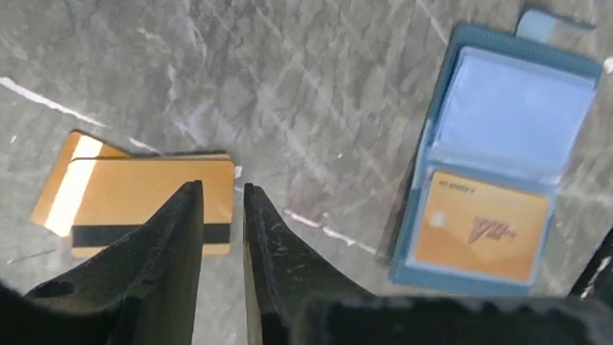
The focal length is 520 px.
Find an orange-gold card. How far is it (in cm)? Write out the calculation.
Location: (481, 222)
Edges: (471, 272), (491, 186)
Span in pixels = √((491 − 471)² + (272 − 186)²) = 88 px
Real span ≈ 5.3 cm
Distance = focal length × real span ÷ span in pixels = 520 × 5.3 ÷ 88 = 31.3 cm
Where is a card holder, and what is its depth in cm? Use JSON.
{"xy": [514, 91], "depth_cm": 30.3}
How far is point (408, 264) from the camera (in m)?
0.31
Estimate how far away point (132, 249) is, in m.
0.09
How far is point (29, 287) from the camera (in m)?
0.29
